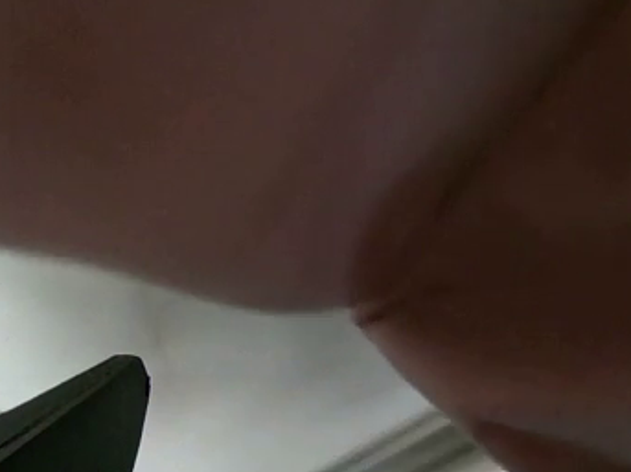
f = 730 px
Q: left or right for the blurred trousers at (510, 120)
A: Right, I think.
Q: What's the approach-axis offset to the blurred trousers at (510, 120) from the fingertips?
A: Looks like 2.4 cm.
